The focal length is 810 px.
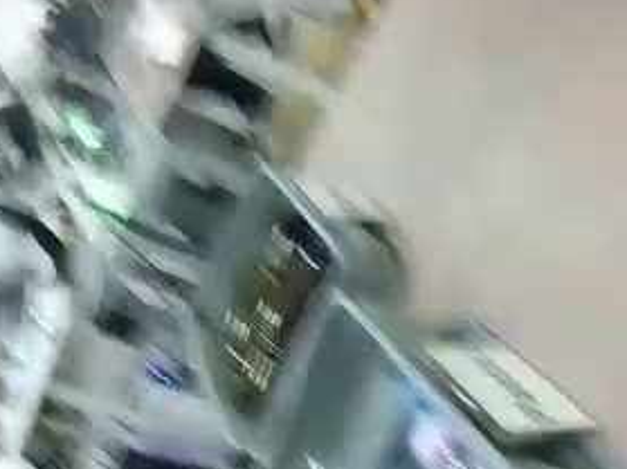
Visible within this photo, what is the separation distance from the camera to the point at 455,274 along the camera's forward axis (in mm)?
684

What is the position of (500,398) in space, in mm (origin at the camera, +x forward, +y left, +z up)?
(505, -121, -104)

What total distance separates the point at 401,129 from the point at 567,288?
0.332 meters

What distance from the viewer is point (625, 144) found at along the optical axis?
0.559m

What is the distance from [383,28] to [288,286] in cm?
34.5

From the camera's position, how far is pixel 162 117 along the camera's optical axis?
2.252 m

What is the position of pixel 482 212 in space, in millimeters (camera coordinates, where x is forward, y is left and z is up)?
(681, -144, 21)

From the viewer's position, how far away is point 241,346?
0.936 meters

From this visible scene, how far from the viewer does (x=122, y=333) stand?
2.540m

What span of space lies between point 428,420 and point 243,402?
341 mm

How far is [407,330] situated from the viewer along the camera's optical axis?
0.577 m

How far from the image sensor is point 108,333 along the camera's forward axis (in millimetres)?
2559

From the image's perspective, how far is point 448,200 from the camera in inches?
28.63

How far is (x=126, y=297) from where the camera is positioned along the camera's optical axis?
102.71 inches

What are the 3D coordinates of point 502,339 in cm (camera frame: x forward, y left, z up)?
(60.4, -14.5, -7.9)

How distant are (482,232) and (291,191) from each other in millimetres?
240

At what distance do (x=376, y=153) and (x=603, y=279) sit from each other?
38.3 centimetres
